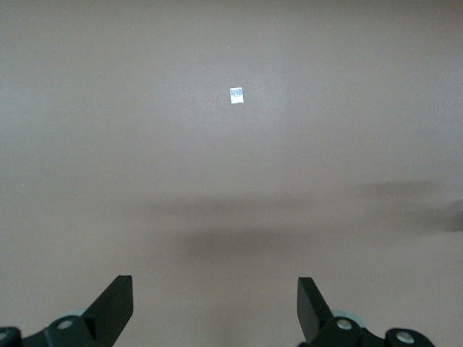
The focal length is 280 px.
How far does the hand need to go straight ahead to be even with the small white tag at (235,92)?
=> ~40.2 centimetres
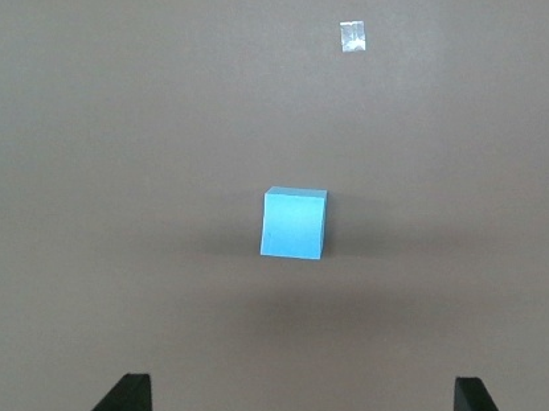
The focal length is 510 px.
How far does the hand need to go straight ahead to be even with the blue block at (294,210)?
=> ~33.0 centimetres
